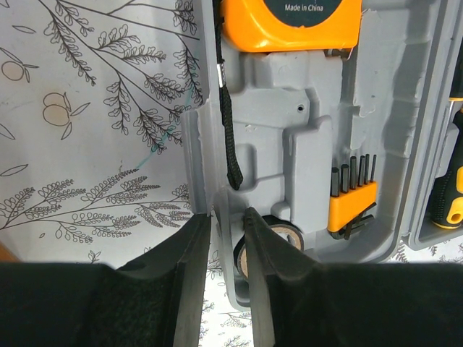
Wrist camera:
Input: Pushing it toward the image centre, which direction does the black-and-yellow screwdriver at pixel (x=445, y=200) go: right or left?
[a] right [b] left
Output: b
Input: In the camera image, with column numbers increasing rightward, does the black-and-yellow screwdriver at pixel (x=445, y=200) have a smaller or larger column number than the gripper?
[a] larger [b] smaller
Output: a
